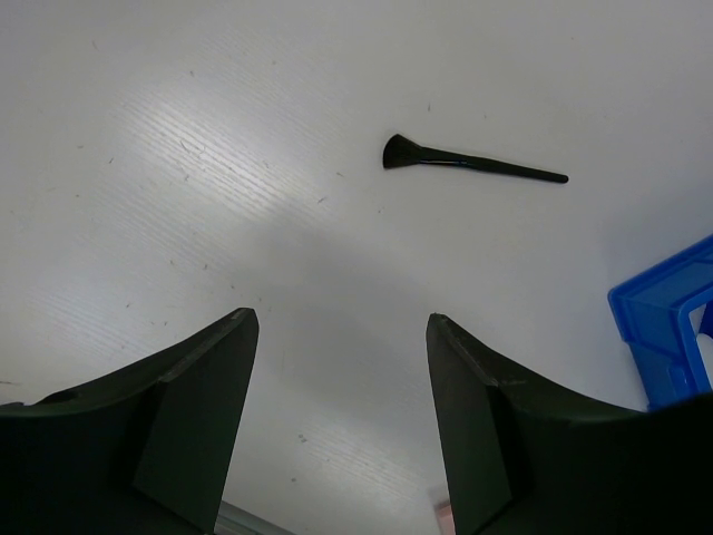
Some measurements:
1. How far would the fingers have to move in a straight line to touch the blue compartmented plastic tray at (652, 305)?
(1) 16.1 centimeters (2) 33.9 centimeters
2
